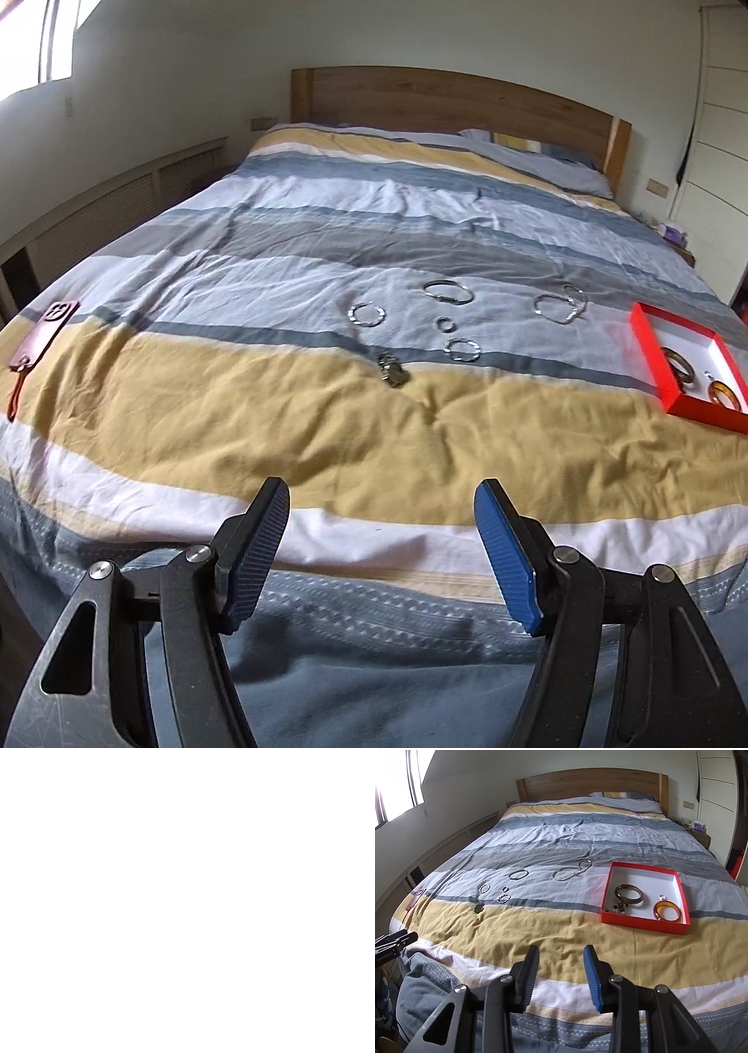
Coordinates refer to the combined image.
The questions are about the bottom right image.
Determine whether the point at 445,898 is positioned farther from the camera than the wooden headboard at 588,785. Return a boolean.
false
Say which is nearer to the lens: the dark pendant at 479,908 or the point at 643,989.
the point at 643,989
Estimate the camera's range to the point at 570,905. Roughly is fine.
15 inches
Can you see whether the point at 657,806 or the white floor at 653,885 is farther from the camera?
the point at 657,806
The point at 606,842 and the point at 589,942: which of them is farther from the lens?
the point at 606,842
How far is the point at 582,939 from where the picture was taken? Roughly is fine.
12 inches
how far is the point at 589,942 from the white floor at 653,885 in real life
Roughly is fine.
10 inches
